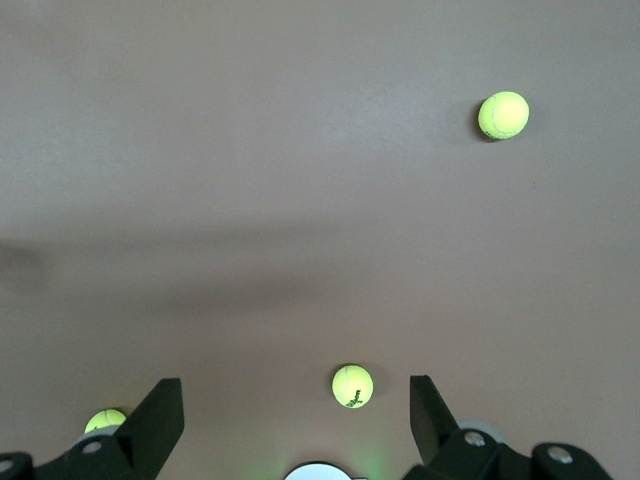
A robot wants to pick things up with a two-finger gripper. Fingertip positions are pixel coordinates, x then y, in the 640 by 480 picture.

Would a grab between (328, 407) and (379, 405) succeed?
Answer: No

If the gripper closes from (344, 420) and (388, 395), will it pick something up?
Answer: No

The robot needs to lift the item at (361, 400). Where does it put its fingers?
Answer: [[327, 384], [377, 381]]

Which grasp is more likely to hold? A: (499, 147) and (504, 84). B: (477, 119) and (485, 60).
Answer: A

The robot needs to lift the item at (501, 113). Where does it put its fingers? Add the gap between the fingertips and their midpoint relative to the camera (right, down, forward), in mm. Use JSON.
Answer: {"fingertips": [[494, 87], [505, 145]], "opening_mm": 85, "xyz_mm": [260, -183, 564]}

